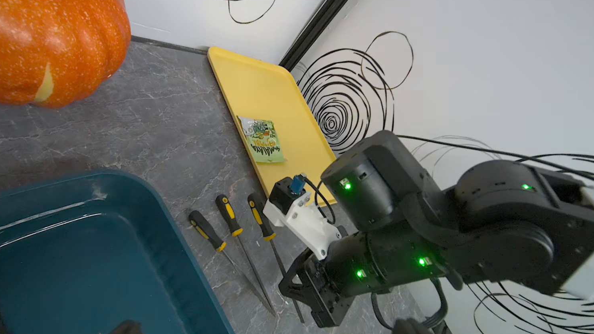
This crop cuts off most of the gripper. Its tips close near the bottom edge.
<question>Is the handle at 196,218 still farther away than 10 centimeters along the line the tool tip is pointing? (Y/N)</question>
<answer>Y</answer>
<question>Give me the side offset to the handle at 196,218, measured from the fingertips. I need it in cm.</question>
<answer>left by 9.2 centimeters</answer>
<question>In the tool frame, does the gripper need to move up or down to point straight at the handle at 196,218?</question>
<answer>down</answer>
